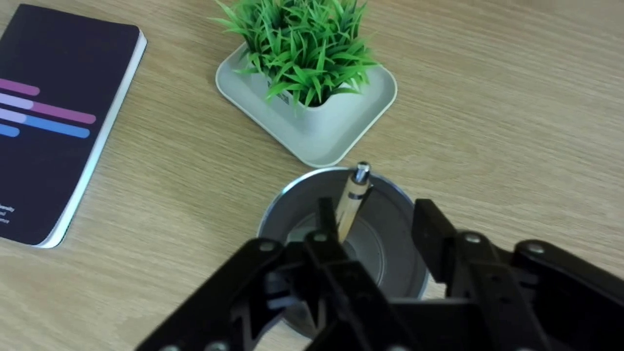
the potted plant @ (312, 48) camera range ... 23.8 cm
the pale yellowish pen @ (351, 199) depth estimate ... 17.9 cm
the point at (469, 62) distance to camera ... 32.2 cm
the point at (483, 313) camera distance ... 8.3 cm
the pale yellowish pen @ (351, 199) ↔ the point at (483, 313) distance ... 10.0 cm
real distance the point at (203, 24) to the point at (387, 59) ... 17.3 cm
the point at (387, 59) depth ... 32.3 cm
